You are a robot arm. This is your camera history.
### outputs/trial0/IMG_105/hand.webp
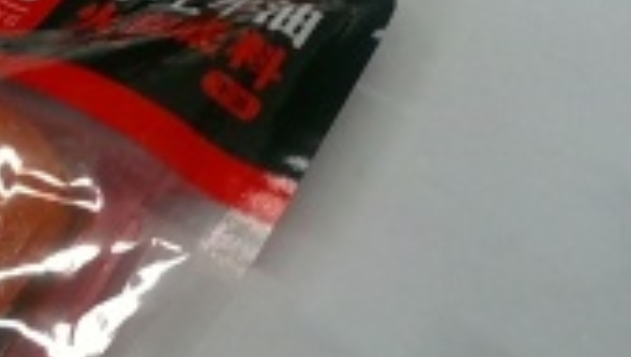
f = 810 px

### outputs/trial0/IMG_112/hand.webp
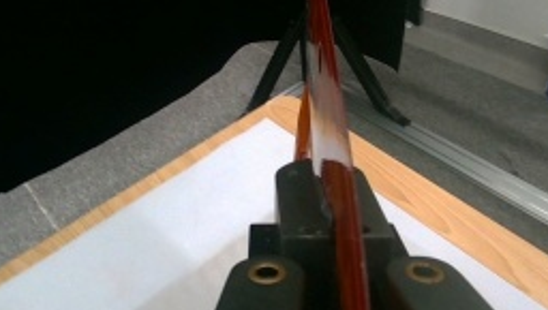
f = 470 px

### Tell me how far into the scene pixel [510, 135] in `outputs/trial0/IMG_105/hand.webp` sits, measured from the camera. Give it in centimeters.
15.3

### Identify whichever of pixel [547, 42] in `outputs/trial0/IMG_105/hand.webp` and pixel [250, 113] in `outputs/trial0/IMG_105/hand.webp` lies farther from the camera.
pixel [547, 42] in `outputs/trial0/IMG_105/hand.webp`

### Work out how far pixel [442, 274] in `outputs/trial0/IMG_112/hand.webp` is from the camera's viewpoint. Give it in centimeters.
6.9

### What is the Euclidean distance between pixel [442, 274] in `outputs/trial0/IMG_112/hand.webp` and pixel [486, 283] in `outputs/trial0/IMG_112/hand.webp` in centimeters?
37.0

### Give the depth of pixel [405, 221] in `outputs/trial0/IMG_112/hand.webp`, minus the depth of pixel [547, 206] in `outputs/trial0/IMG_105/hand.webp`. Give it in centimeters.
30.1

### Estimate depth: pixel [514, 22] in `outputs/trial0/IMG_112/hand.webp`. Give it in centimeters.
157.7

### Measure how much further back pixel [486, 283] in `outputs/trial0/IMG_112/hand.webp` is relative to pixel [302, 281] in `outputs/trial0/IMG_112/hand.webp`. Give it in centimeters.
32.3

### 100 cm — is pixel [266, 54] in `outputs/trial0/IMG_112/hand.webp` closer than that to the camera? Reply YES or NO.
NO.

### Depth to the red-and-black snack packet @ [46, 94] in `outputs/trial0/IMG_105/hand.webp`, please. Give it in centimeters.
13.8

